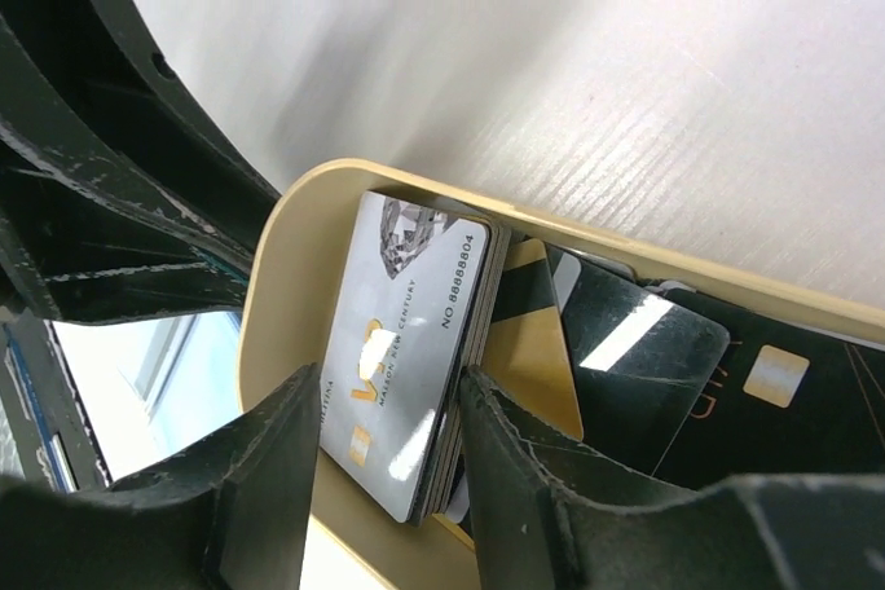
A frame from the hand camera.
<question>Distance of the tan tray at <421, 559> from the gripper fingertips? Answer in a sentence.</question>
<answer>The tan tray at <421, 559> is located 55 millimeters from the end effector's fingertips.</answer>
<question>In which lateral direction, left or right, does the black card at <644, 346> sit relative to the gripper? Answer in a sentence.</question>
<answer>From the hand's current position, the black card at <644, 346> is to the right.</answer>
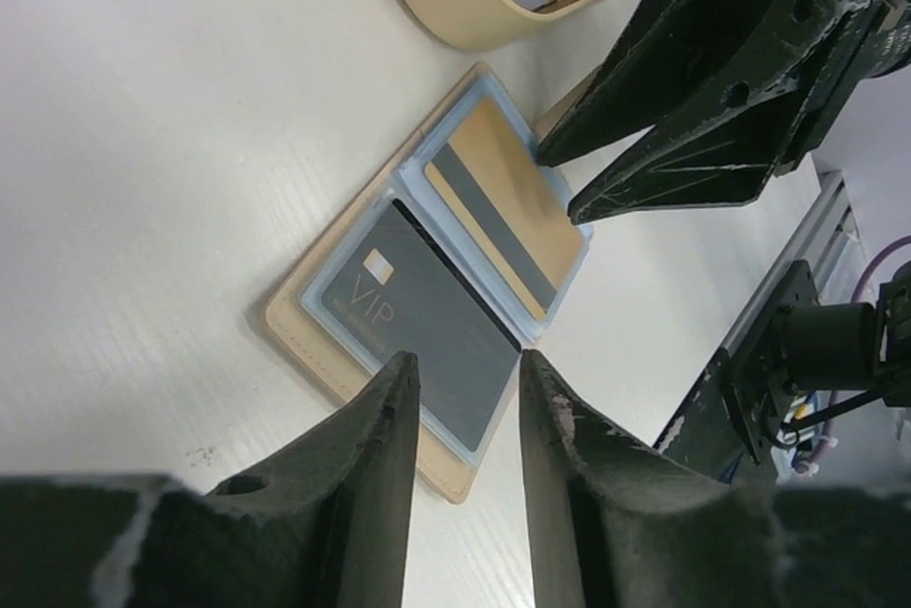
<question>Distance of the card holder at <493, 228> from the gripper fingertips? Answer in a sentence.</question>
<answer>The card holder at <493, 228> is located 112 millimeters from the end effector's fingertips.</answer>
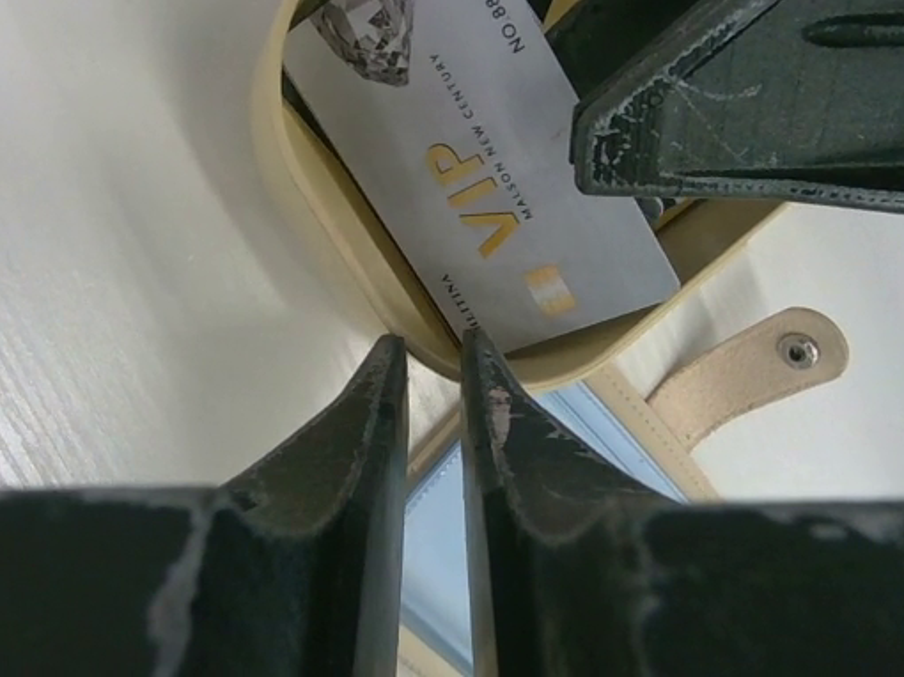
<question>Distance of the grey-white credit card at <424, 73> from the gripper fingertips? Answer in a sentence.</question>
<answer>The grey-white credit card at <424, 73> is located 54 millimeters from the end effector's fingertips.</answer>
